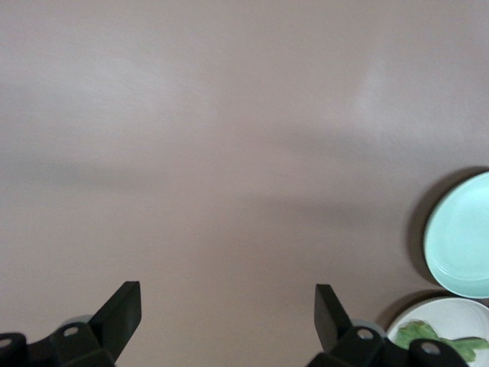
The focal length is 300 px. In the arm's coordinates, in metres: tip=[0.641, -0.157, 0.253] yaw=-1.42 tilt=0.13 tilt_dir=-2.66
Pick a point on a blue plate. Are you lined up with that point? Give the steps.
Blue plate: at (457, 227)
Spot straight below the gripper: (231, 193)
Error right in the image ≈ 0.328 m
Error up in the image ≈ -0.058 m
Image right, in the arm's axes = (cos(yaw), sin(yaw)) = (cos(-1.42), sin(-1.42)) = (0.150, -0.989)
Image up, in the arm's axes = (-sin(yaw), cos(yaw)) = (0.989, 0.150)
Move = error right × image right + error up × image up = 0.328 × (0.150, -0.989) + (-0.058) × (0.989, 0.150) = (-0.008, -0.333) m
Target = tip + move = (0.641, -0.157) + (-0.008, -0.333) = (0.633, -0.490) m
Distance to move = √((-0.008)² + (-0.333)²) = 0.333 m
Lined up (within 0.02 m)? 0.333 ≥ 0.02, so no
